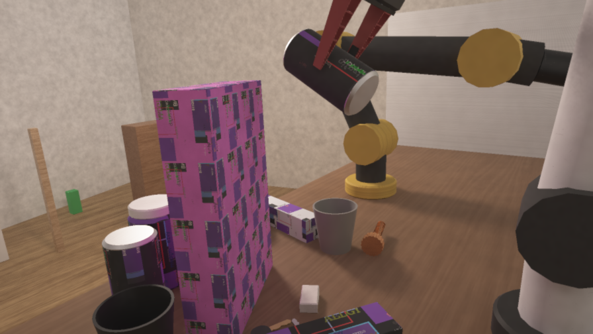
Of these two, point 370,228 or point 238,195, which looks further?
point 370,228

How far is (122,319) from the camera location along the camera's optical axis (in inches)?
16.62

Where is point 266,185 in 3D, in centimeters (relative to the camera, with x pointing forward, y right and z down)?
(57.8, -4.7, 3.0)

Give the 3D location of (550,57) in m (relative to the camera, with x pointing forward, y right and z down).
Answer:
(0.625, 0.431, -0.185)

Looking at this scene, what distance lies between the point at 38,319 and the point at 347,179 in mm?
681

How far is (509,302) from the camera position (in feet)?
1.477

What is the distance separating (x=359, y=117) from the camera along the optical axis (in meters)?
0.893

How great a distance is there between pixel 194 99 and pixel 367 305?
0.313m

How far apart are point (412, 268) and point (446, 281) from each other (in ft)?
0.183

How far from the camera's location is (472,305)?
1.649 ft

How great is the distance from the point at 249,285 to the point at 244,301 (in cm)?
2.6

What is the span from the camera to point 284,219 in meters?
0.734

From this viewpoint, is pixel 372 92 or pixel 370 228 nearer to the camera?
pixel 372 92

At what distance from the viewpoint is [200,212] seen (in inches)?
15.47

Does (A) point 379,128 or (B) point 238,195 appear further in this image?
(A) point 379,128

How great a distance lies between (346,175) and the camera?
1.105 meters

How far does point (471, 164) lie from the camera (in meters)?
1.169
